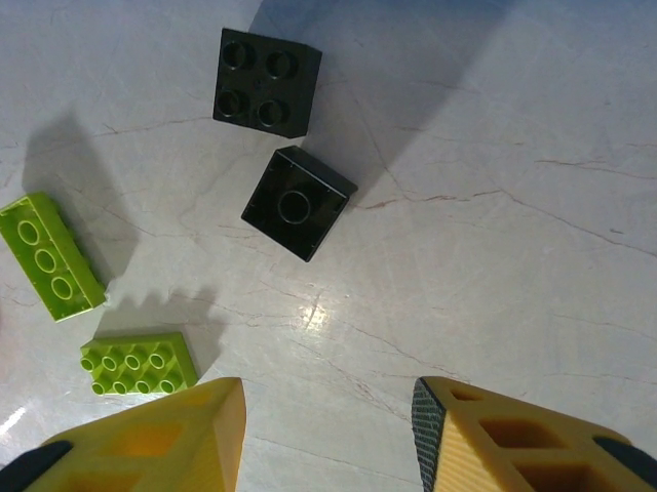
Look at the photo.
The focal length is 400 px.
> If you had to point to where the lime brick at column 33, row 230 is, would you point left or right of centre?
left
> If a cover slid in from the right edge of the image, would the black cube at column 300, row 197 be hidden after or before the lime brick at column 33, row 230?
before
